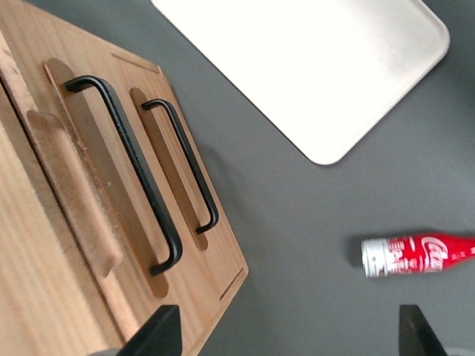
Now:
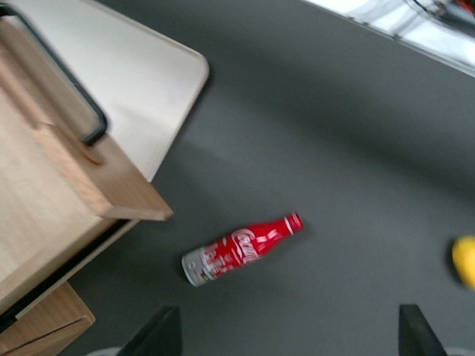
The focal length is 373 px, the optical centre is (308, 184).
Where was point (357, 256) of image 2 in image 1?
out of view
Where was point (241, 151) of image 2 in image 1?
[450, 150]
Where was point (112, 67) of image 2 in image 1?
[338, 10]
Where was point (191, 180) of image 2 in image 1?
[386, 164]
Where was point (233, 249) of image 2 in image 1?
[421, 257]
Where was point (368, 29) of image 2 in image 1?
out of view
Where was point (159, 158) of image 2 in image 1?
[360, 130]
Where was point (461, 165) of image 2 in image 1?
out of view
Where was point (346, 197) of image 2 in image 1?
out of view
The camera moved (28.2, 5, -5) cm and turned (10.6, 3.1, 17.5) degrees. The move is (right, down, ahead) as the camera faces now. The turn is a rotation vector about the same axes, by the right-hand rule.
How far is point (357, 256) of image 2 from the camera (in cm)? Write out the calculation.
In image 1: out of view, so can't triangulate
Depth ≈ 60.5 cm
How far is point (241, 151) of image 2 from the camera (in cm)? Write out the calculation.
In image 1: (450, 150)
Lens distortion: small
With the camera's turn undone = (450, 150) rotated by (-10.6, -3.1, -17.5) degrees = (420, 181)
Parallax in x = 420 − 241 = 179 px
Pixels from centre = 420 − 308 = 112 px
Depth = (focal length × move right − pixels from centre × move ahead) / parallax = (373 × 28.2 − 112 × (-5)) / 179 = (10518.6 − (-560)) / 179 = 11078.6 / 179 = 61.9 cm
